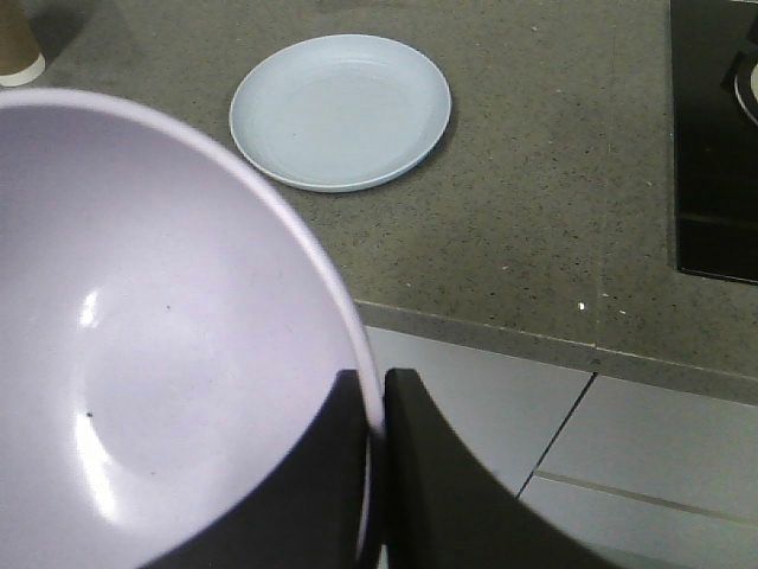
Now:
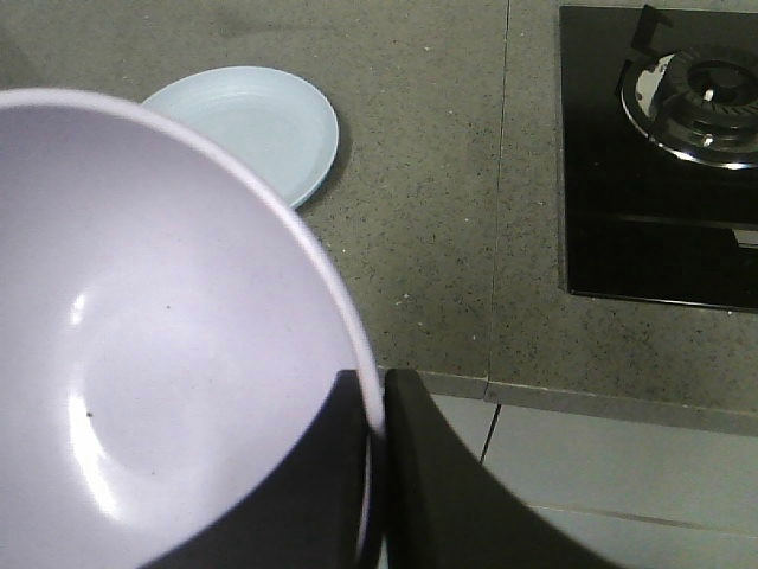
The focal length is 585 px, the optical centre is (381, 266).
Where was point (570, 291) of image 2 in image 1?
[679, 269]
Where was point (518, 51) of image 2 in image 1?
[627, 36]
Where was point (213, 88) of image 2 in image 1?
[328, 53]
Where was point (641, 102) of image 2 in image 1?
[754, 93]
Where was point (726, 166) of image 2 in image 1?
out of view
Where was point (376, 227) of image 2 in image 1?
[482, 194]
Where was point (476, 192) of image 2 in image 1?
[584, 169]
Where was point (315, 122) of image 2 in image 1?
[425, 91]
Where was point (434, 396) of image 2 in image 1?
[533, 361]
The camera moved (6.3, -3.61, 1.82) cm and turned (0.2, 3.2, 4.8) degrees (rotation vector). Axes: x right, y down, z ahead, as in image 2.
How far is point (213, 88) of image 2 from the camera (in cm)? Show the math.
In image 1: (328, 53)
Lens distortion: small
Corrected for the turn = (328, 53) rotated by (-0.2, -3.2, -4.8) degrees = (277, 60)
Disparity in x = 277 − 213 = 64 px
Pixels from centre = 277 − 381 = -104 px
Depth = (focal length × move right − pixels from centre × move ahead) ÷ disparity = (585 × 6.3 − (-104) × 1.82) ÷ 64 = (3685.5 − (-189.28)) ÷ 64 = 3874.78 ÷ 64 = 60.5 cm
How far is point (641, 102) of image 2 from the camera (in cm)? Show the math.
In image 1: (754, 93)
Lens distortion: small
Corrected for the turn = (754, 93) rotated by (-0.2, -3.2, -4.8) degrees = (694, 73)
Disparity in x = 694 − 641 = 53 px
Pixels from centre = 694 − 381 = 313 px
Depth = (focal length × move right − pixels from centre × move ahead) ÷ disparity = (585 × 6.3 − 313 × 1.82) ÷ 53 = (3685.5 − 569.66) ÷ 53 = 3115.84 ÷ 53 = 58.8 cm
